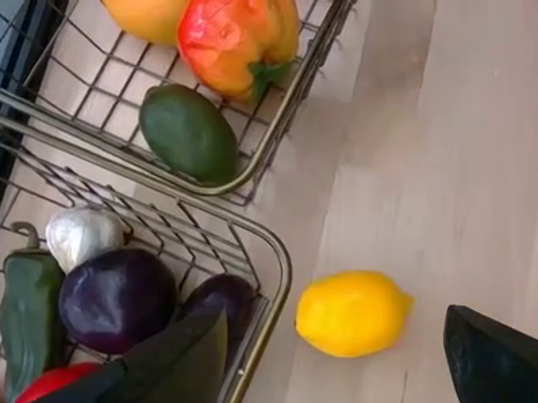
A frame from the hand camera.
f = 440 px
**Identify whether the dark green pepper at pixel [30, 311] is left or right of the gripper in the image. Answer in a sentence.**
The dark green pepper at pixel [30, 311] lies to the gripper's left.

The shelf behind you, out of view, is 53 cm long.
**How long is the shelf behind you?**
The shelf behind me is 53 cm long.

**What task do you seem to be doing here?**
I seem to be moving fruit or vegetables between the wire baskets and the table.

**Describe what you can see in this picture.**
Two wire baskets holding colourful fruit and vegetables, including an eggplant, a garlic bulb and a green pepper, sit on a pale wooden surface beside a lone lemon, with dark gripper fingers at the bottom edge.

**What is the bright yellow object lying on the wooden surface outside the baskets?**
It is a lemon.

**Do we move right or left to line up with the yellow lemon at pixel [353, 311]? Answer in a sentence.**
Measured against the claw, the yellow lemon at pixel [353, 311] lies right.

